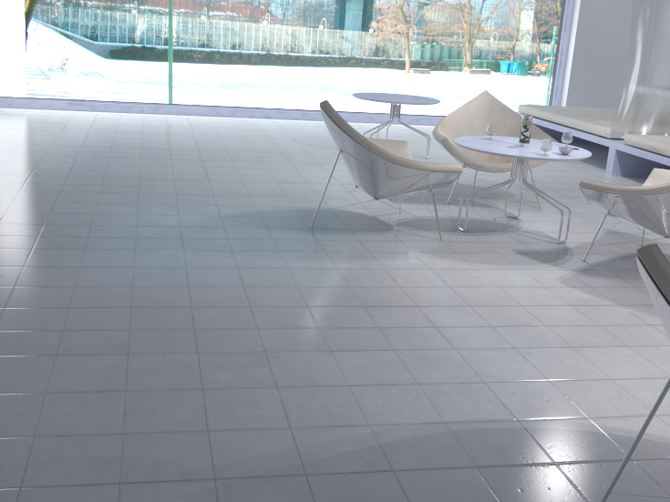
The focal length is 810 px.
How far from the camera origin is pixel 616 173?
7362 millimetres

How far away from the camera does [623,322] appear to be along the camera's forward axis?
366 cm

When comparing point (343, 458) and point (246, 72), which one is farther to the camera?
point (246, 72)

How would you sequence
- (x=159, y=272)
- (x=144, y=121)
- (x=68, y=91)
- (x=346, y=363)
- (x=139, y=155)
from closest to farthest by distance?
(x=346, y=363) → (x=159, y=272) → (x=139, y=155) → (x=144, y=121) → (x=68, y=91)

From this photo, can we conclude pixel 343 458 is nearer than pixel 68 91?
Yes

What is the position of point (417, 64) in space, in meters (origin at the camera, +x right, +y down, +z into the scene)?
(1.16, -2.65, 11.41)

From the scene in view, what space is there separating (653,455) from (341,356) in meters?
1.10

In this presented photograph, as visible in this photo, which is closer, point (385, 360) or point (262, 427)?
point (262, 427)

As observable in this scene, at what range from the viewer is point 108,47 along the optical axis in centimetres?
1044

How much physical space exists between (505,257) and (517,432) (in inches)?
79.9

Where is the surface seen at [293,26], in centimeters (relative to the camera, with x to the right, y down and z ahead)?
(-57, -306, 1088)

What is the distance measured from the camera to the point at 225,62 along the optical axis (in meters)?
10.8

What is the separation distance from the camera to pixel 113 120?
27.9 feet

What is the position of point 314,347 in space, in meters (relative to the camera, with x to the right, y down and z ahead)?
(-0.08, 0.37, 3.11)

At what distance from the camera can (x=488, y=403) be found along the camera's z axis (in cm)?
278

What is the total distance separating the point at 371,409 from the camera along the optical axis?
2.66 metres

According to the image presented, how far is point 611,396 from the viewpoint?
290cm

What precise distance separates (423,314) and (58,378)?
1.57 metres

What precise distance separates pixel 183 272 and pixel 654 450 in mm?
2192

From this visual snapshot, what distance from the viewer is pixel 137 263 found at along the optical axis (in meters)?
3.92

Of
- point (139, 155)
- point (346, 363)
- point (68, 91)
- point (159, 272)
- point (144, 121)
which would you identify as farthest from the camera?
point (68, 91)

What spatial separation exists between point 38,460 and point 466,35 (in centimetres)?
1028

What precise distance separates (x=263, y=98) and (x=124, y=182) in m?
5.72
